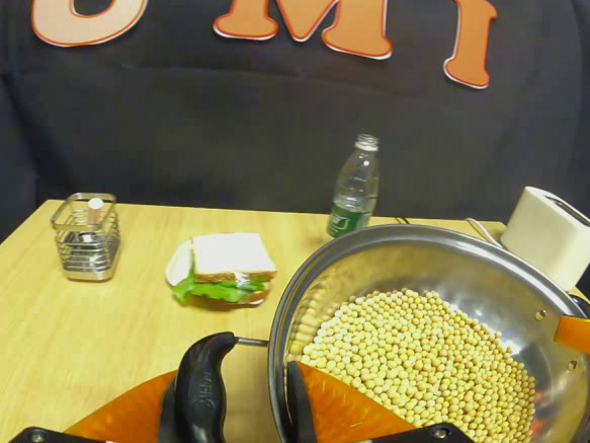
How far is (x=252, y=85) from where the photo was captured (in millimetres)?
562

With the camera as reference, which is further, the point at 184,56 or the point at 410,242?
the point at 184,56

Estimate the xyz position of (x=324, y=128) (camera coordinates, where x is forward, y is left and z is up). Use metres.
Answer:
(0.632, -0.065, 0.213)

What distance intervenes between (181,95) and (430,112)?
522 millimetres

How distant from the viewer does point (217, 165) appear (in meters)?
0.655

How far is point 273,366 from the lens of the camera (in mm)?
131

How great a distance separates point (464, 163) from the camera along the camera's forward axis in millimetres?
708

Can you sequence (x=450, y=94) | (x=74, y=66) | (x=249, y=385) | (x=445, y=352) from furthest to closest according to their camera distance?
1. (x=450, y=94)
2. (x=74, y=66)
3. (x=249, y=385)
4. (x=445, y=352)

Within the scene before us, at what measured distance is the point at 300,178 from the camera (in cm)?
69.6

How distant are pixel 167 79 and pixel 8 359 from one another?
0.584 m

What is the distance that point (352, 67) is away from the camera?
0.561 m

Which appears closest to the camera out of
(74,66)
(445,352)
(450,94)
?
(445,352)

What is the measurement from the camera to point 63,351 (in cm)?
25.3

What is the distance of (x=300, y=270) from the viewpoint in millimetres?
190

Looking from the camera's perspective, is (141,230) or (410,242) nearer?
(410,242)

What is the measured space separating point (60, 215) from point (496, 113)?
89.7 centimetres

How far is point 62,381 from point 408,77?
0.781 metres

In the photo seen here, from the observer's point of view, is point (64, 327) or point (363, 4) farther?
point (363, 4)

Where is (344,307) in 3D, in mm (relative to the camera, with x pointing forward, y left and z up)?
(245, -41, -76)

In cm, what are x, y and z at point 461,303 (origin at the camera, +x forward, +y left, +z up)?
(27.2, -16.3, -8.8)

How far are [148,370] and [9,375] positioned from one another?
6.19 inches

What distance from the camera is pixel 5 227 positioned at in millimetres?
588

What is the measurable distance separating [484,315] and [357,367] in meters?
0.154
